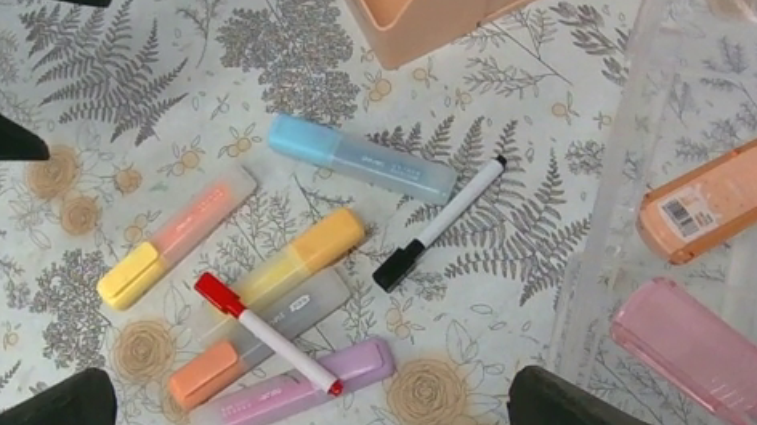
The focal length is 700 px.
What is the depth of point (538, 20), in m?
0.43
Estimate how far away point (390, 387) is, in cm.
39.0
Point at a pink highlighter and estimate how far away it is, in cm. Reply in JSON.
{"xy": [674, 334], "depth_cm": 22.2}
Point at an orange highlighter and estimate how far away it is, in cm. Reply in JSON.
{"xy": [730, 193], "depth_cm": 23.3}
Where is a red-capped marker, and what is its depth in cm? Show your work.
Location: (215, 291)
Edges: (199, 278), (339, 395)
Span in the image = √((339 - 199)² + (395 - 278)²) = 182 px
Actual span ≈ 10.5 cm
Distance from the camera = focal length · actual span / span in the image = 700 · 10.5 / 182 = 40.4 cm
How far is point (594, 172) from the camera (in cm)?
40.0
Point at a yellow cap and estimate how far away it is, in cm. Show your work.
Location: (140, 270)
Edges: (105, 302), (157, 255)
Span in the image = √((157 - 105)² + (302 - 255)²) = 70 px
Actual span ≈ 4.3 cm
Distance from the camera = focal length · actual span / span in the image = 700 · 4.3 / 70 = 43.0 cm
